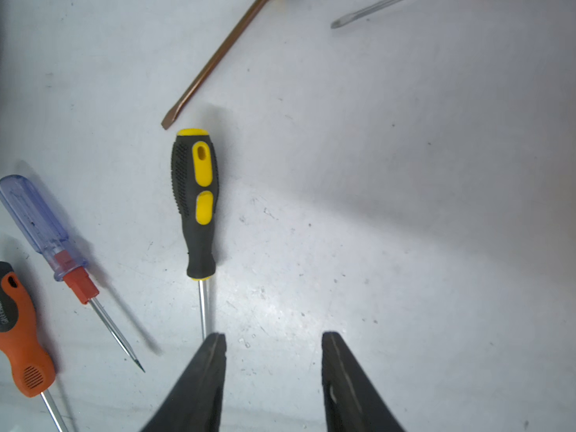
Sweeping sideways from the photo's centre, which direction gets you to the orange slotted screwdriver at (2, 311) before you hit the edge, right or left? Left
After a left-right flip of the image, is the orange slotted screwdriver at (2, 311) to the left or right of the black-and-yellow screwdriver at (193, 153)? Right
